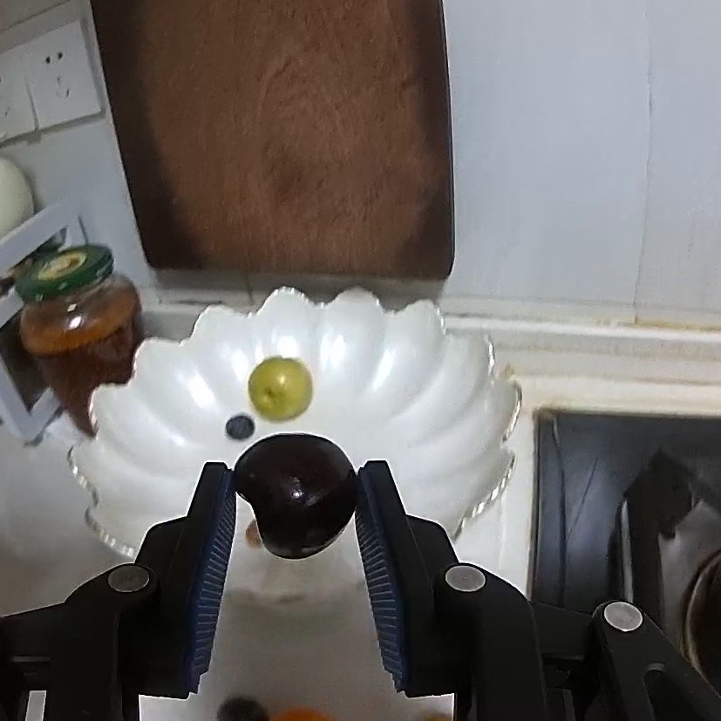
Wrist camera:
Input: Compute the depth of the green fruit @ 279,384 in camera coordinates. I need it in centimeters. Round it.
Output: 39
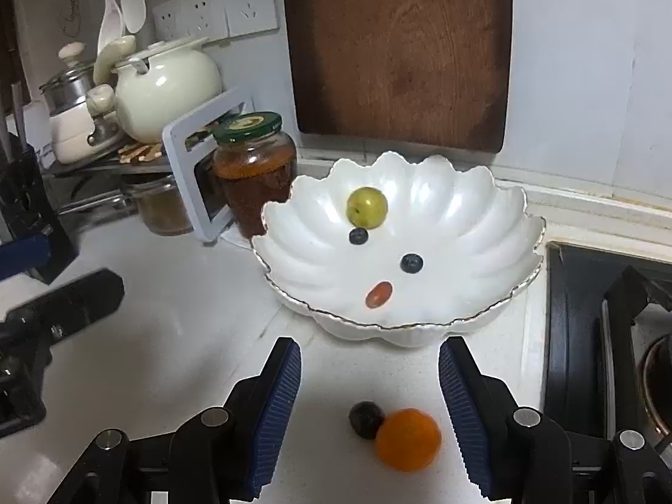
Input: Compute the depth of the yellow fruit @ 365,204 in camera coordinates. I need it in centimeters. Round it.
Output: 42
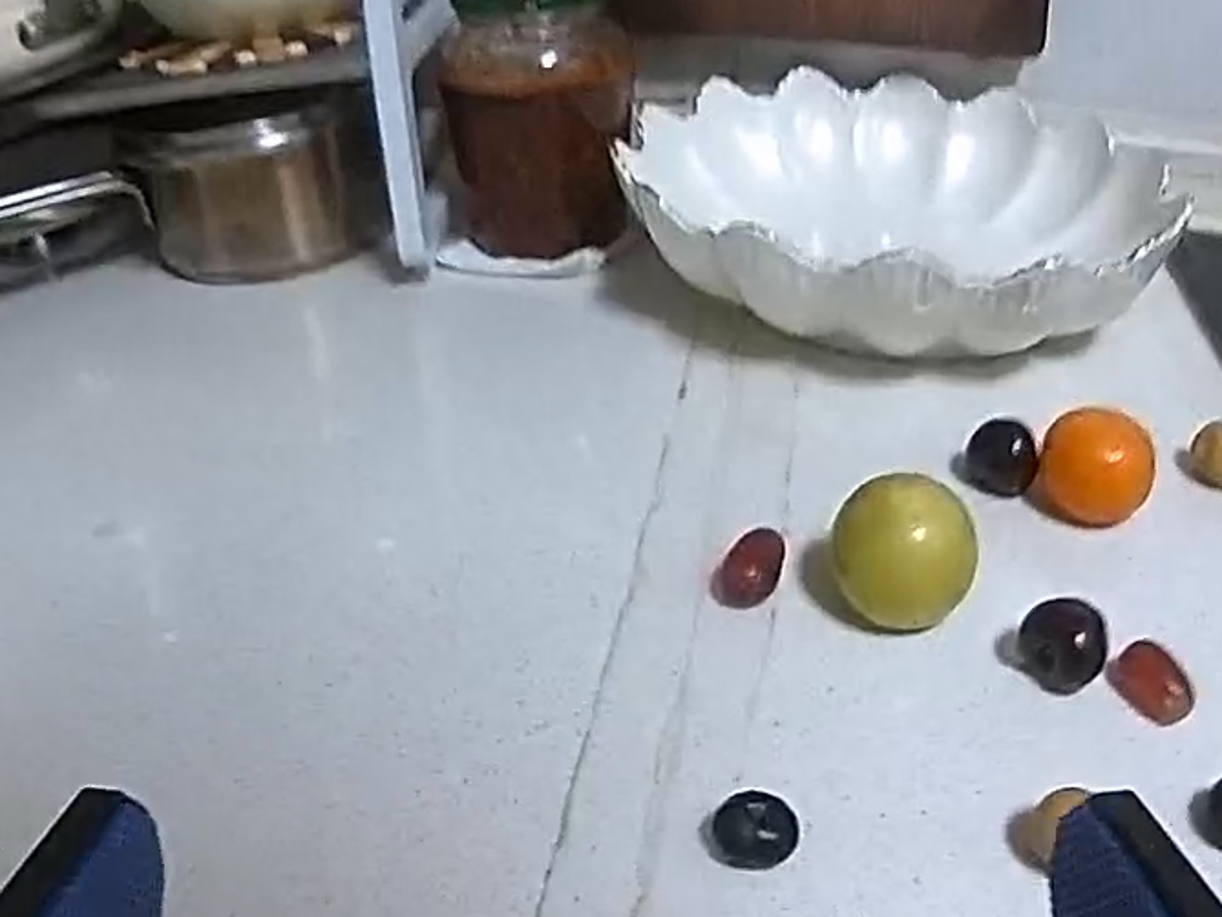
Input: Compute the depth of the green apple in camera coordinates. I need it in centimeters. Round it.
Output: 33
